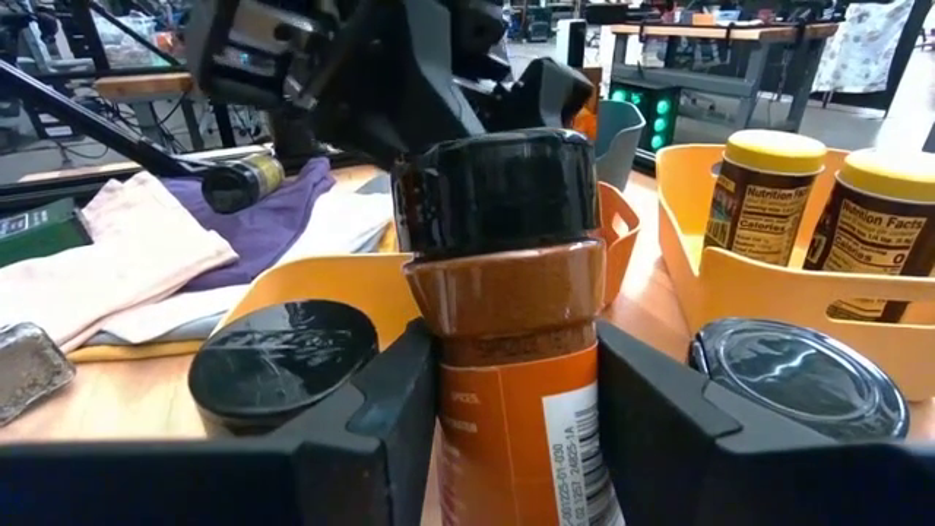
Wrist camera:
Exceeds 0.8 cm in width: the dark lid near <494, 195>? Answer yes or no. Yes.
Depth reading at the dark lid near <494, 195> in centimeters? Reply in plain English. Roughly 9 cm.
Report the longest visible dimension of the dark lid near <494, 195>. In centimeters, please. Reply in plain English. Maybe 4 cm.
